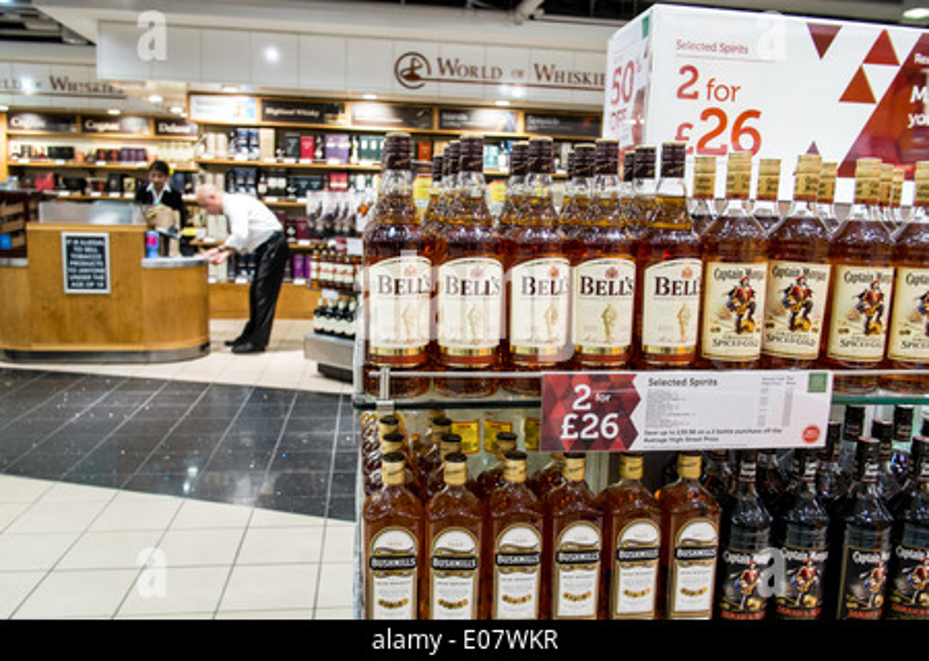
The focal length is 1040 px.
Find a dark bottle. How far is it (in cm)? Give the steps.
Location: (861, 544)
Edges: (855, 618), (868, 438)
Apparent span = sqrt((868 - 855)^2 + (618 - 438)^2) = 180 px
True span: about 24.1 cm
Depth = focal length * true span / apparent span = 1040 * 24.1 / 180 = 139.2 cm
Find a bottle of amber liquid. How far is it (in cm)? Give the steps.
Location: (397, 277)
Edges: (397, 133), (397, 397)
Apparent span = 397 - 133 = 264 px
True span: about 32.9 cm
Depth = focal length * true span / apparent span = 1040 * 32.9 / 264 = 129.6 cm
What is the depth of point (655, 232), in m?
1.35
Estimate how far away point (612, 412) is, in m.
1.28
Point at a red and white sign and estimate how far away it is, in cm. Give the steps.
Location: (684, 410)
Edges: (543, 414), (828, 407)
Apparent span = sqrt((828 - 543)^2 + (414 - 407)^2) = 285 px
True span: about 35.7 cm
Depth = focal length * true span / apparent span = 1040 * 35.7 / 285 = 130.3 cm
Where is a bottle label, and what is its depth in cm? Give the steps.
Location: (694, 569)
Edges: (688, 616), (700, 519)
Apparent span = sqrt((700 - 688)^2 + (616 - 519)^2) = 98 px
True span: about 13.0 cm
Depth = focal length * true span / apparent span = 1040 * 13.0 / 98 = 138.0 cm
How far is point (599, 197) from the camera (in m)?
1.35
